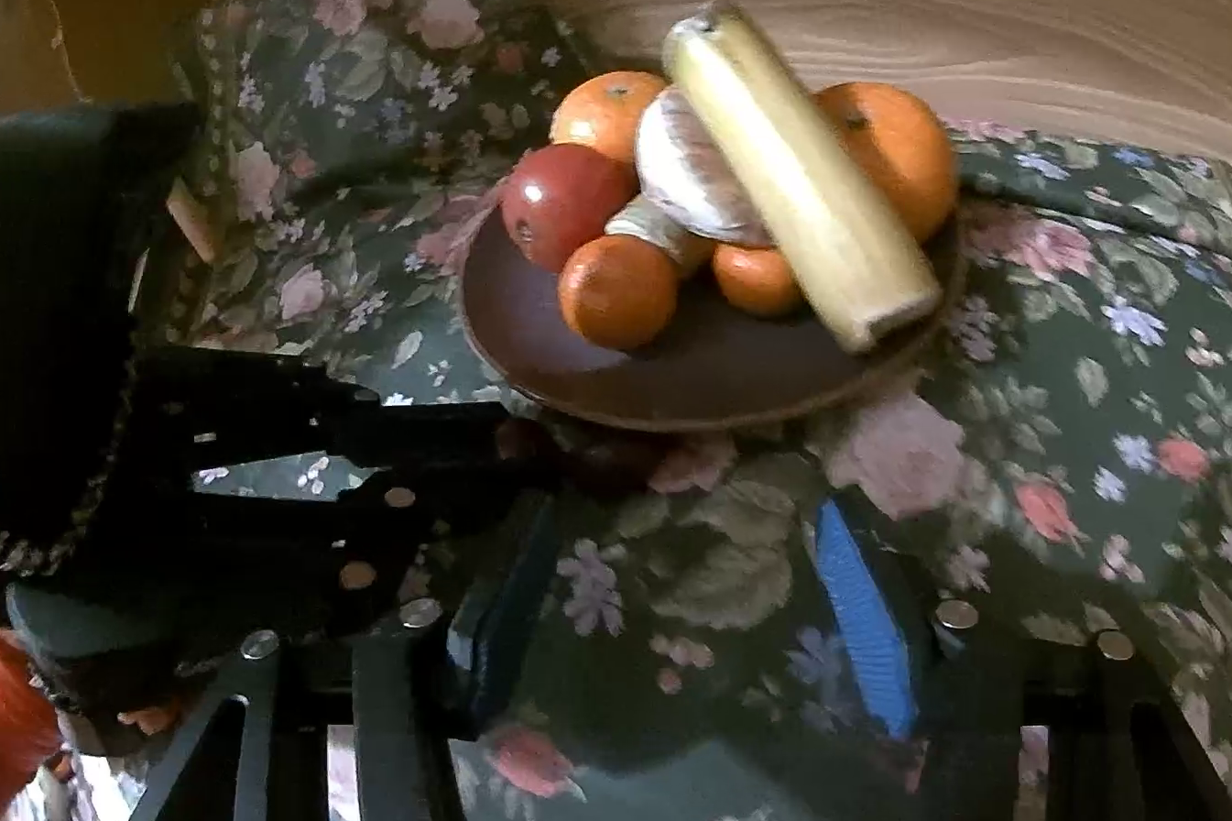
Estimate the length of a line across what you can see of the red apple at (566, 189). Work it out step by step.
Real size ≈ 4.7 cm
Edges: (518, 247), (599, 152)
Apparent size = √((599 - 518)² + (247 - 152)²) = 125 px
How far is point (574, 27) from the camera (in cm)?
32.6
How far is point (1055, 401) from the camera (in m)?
0.155
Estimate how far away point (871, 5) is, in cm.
25.6
